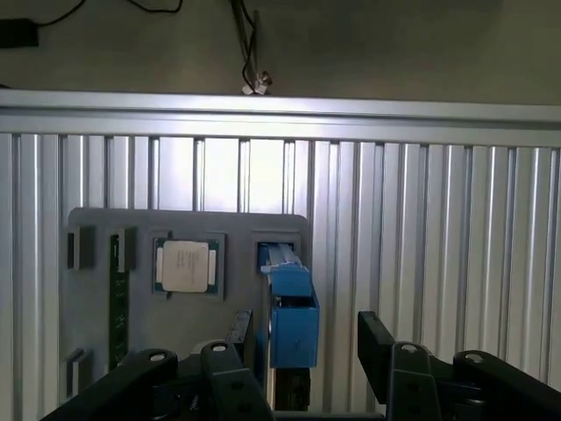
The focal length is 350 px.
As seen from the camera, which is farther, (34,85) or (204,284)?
(34,85)

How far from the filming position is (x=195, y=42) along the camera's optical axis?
1.101m

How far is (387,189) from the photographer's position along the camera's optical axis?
30.5 cm

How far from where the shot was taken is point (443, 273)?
0.307 metres

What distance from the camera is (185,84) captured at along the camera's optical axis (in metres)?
1.104

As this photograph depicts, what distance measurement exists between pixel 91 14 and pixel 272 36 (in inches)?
22.95

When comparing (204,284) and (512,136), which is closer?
(204,284)

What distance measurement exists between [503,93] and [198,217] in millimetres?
1216

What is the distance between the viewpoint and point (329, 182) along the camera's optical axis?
0.303 meters

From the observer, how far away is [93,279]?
29.4 cm

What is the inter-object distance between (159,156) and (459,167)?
266mm

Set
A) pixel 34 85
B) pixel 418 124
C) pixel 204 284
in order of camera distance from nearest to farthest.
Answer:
pixel 204 284, pixel 418 124, pixel 34 85

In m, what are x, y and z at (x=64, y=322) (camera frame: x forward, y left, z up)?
(0.298, 0.189, -0.094)

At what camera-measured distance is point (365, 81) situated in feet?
3.613

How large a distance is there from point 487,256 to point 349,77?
3.034 ft

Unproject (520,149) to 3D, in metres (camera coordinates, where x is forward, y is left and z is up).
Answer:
(0.306, -0.216, 0.058)

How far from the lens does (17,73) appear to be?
108.7 cm

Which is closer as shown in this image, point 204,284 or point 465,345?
point 204,284

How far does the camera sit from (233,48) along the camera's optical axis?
110.2 cm

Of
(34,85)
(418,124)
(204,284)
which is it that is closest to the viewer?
(204,284)

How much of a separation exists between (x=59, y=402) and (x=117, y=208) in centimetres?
18.0

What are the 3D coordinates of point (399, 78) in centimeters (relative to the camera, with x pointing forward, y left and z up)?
(110.3, -38.3, 43.7)

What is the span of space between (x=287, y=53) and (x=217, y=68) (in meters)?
0.230
